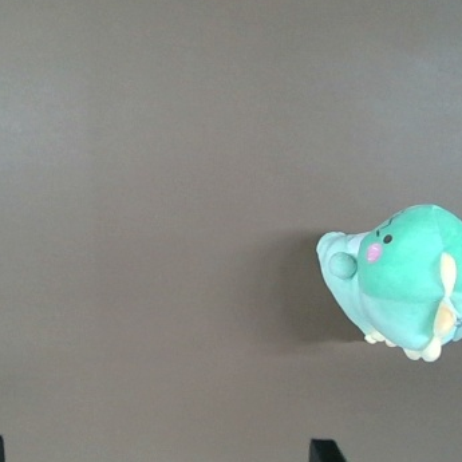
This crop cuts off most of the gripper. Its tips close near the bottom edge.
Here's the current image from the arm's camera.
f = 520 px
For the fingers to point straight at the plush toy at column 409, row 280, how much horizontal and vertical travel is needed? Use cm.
Go 18.6 centimeters to the right and 1.6 centimeters up.
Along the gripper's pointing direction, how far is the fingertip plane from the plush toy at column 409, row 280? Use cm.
25.8 centimeters ahead.
